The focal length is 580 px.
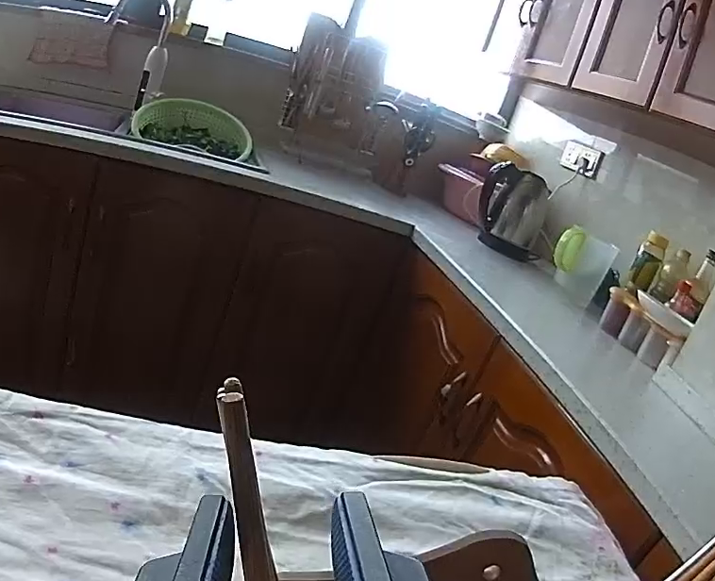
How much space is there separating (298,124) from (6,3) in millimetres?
962

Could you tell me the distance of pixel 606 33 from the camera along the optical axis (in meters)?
1.224

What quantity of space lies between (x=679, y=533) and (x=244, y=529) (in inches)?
23.31

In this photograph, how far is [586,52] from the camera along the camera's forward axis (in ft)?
4.213

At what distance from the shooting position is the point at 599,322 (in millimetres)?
1207

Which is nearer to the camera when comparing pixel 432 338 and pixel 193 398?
pixel 432 338

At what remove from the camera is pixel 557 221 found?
1695 millimetres

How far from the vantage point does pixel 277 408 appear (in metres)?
1.439

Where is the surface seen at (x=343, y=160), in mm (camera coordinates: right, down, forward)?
(-33, -369, 1633)

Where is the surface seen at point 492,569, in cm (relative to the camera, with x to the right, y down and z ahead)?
(5.0, 9.5, 18.4)

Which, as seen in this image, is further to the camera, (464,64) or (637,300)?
(464,64)

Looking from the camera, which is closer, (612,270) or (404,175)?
(612,270)

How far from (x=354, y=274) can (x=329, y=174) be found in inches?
13.12

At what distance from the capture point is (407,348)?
123.6cm

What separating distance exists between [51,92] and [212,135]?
1.759 feet

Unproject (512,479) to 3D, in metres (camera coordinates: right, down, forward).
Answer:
(0.163, 0.188, 0.562)

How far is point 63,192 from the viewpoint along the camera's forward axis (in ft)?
3.615

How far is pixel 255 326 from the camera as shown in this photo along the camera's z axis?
1.337 metres

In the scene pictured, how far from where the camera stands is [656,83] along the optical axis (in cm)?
104.9

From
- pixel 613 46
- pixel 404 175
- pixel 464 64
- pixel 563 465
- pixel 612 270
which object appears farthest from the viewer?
pixel 464 64

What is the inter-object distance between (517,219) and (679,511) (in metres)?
1.003

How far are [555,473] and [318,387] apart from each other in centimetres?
78.2

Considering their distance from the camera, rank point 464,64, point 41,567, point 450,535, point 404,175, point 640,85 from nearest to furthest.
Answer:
point 41,567 < point 450,535 < point 640,85 < point 404,175 < point 464,64
